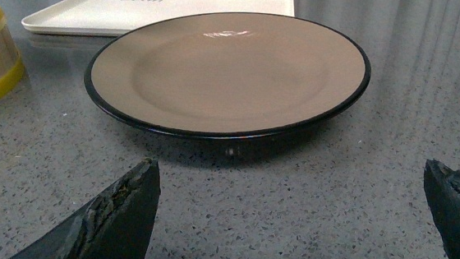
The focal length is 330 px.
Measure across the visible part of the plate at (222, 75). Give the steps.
Actual size: about 20.7 cm
Edges: (85, 75), (370, 75)
Apparent size = 370 - 85 = 285 px
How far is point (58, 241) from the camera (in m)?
0.07
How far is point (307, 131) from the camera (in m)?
0.26
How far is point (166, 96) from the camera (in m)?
0.28
